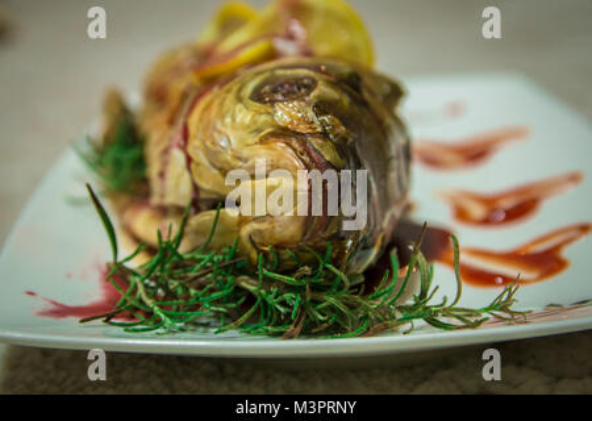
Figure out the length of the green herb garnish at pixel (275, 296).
13.0cm
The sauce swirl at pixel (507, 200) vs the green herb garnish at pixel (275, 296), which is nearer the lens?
the green herb garnish
